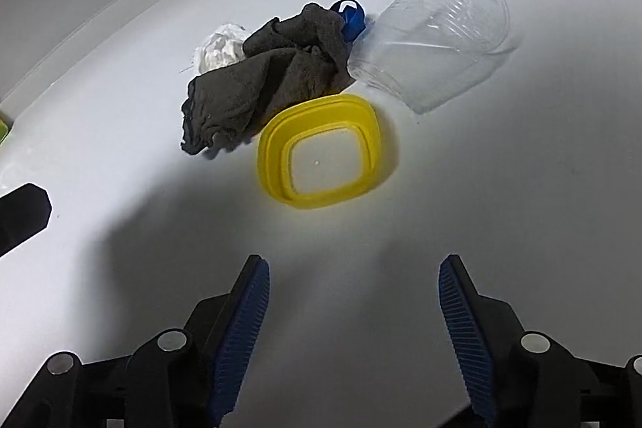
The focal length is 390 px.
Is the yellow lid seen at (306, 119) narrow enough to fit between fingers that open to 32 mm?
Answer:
No
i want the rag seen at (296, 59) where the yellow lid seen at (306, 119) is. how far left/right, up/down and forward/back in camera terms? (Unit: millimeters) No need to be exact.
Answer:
Right: 7 mm; down: 39 mm; forward: 5 mm
